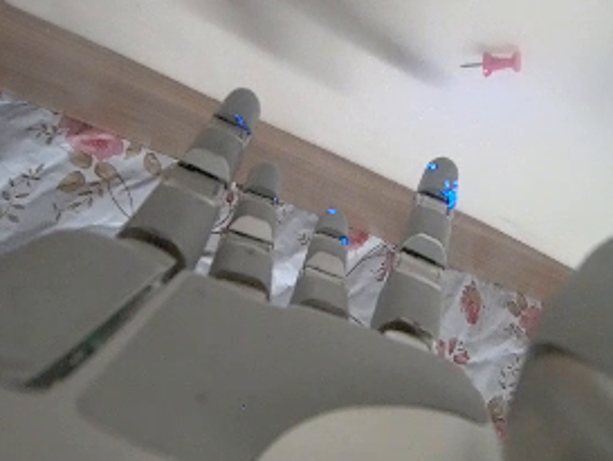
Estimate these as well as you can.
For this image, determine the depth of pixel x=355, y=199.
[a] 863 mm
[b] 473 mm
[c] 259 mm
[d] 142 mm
b
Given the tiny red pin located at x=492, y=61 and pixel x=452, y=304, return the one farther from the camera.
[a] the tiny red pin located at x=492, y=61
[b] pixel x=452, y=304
b
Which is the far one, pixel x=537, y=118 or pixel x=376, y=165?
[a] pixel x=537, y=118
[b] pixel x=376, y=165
b
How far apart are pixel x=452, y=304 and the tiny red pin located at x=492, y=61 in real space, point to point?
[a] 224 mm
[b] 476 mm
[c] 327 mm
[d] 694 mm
b
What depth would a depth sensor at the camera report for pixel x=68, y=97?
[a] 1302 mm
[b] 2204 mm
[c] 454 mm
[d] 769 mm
c
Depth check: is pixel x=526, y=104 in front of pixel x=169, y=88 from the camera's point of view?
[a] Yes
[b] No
a
